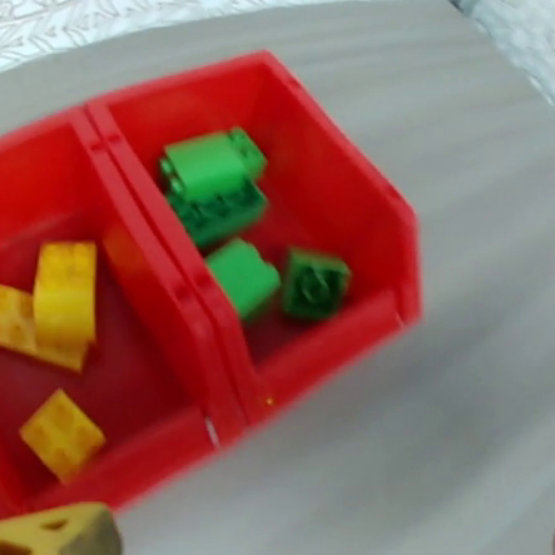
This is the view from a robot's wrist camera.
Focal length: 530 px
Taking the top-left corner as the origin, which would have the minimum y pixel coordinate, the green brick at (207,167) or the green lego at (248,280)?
the green brick
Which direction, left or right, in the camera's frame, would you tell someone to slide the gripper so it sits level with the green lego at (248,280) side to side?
left
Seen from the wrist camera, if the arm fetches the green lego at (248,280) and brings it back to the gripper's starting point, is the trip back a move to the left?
no
